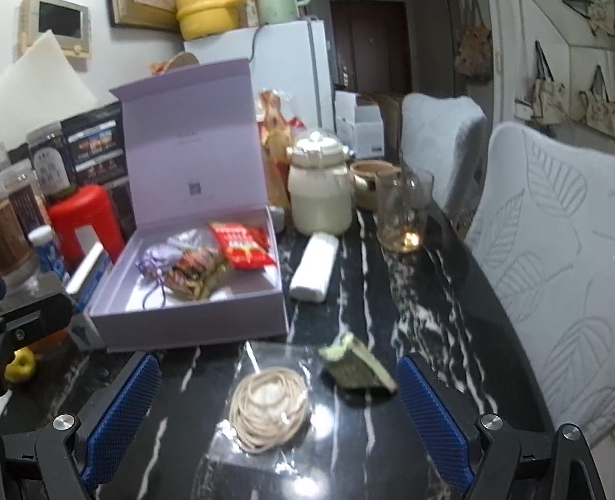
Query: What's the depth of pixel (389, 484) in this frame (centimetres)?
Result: Looking through the camera, pixel (389, 484) is about 18.8 cm away.
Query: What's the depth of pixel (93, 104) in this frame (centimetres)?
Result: Looking through the camera, pixel (93, 104) is about 56.6 cm away.
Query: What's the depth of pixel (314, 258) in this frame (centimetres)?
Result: Looking through the camera, pixel (314, 258) is about 42.5 cm away.
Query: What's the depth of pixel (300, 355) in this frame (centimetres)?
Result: Looking through the camera, pixel (300, 355) is about 31.0 cm away.
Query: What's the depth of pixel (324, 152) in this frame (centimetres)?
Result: Looking through the camera, pixel (324, 152) is about 43.5 cm away.
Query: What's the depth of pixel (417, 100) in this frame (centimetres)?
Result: Looking through the camera, pixel (417, 100) is about 83.2 cm away.
